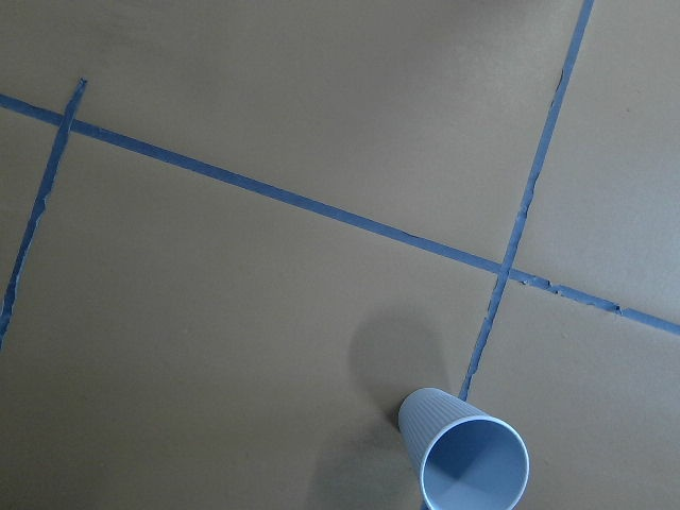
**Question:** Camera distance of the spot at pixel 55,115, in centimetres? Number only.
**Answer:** 39.6

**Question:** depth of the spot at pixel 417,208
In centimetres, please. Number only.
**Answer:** 44.8

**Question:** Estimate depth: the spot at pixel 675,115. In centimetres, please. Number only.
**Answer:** 48.6

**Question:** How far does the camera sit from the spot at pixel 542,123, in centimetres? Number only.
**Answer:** 46.3

